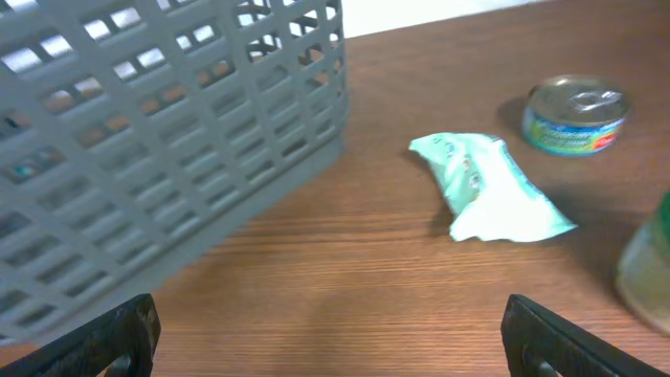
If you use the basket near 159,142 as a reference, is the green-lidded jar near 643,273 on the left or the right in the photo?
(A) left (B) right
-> (B) right
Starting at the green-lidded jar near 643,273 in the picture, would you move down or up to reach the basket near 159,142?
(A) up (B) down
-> (A) up
